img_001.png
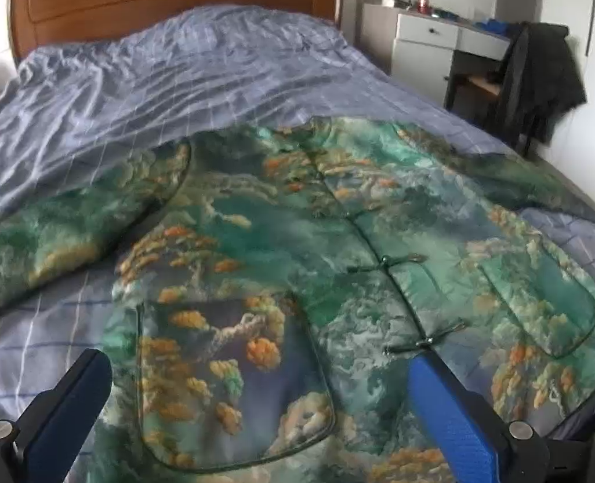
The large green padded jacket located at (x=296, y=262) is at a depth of 361 mm.
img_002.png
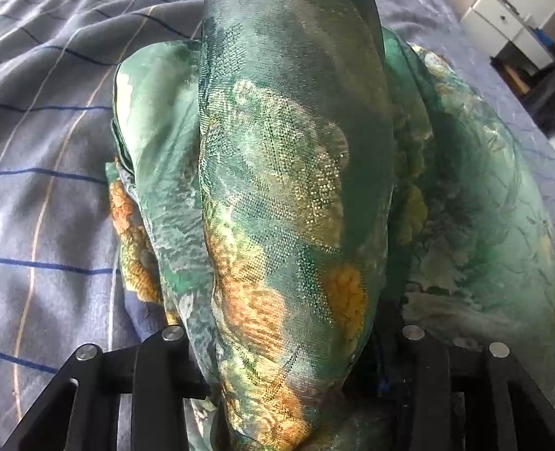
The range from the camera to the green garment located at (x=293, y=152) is 60 mm.
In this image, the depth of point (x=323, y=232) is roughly 62 mm.
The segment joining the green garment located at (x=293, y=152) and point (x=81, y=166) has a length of 126 mm.
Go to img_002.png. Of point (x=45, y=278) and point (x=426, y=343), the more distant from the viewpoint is point (x=45, y=278).
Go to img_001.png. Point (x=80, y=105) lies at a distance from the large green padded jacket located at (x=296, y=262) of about 857 mm.
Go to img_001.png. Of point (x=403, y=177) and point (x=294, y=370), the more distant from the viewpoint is point (x=403, y=177).
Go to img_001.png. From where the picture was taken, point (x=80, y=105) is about 826 mm away.
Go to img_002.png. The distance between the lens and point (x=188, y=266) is 91 mm.
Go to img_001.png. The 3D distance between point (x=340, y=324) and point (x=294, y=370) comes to 59 mm.
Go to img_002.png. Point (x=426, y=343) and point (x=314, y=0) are 96 mm apart.
